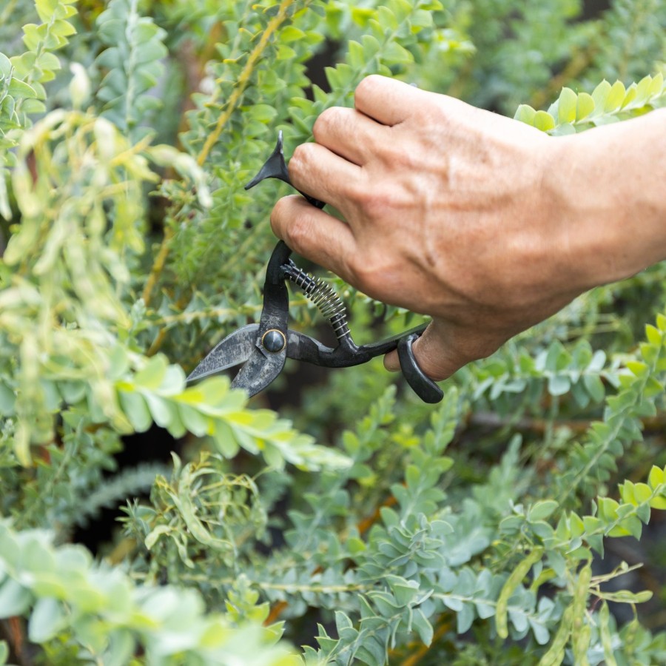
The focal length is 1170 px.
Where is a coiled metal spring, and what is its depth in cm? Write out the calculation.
Position in the image: (320, 297)
Edges: (288, 261), (348, 334)
Size in the image = √((348 - 288)² + (334 - 261)²) = 94 px
Physical size ≈ 4.2 cm
Depth = focal length · physical size / size in the image = 1170 · 4.2 / 94 = 52.3 cm
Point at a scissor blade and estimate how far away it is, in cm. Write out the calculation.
Position in the image: (227, 353)
Edges: (187, 381), (258, 328)
Size in the image = √((258 - 187)² + (381 - 328)²) = 89 px
Physical size ≈ 3.9 cm
Depth = focal length · physical size / size in the image = 1170 · 3.9 / 89 = 51.3 cm
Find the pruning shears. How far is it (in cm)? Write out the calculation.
Position in the image: (296, 345)
Edges: (245, 187), (438, 400)
Size in the image = √((438 - 245)² + (400 - 187)²) = 287 px
Physical size ≈ 12.9 cm
Depth = focal length · physical size / size in the image = 1170 · 12.9 / 287 = 52.6 cm
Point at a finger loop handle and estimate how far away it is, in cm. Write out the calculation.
Position in the image: (416, 372)
Edges: (400, 340), (433, 403)
Size in the image = √((433 - 400)² + (403 - 340)²) = 71 px
Physical size ≈ 3.2 cm
Depth = focal length · physical size / size in the image = 1170 · 3.2 / 71 = 52.7 cm
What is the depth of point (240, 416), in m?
0.394
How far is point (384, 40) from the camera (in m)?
0.565
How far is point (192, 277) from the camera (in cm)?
60.1
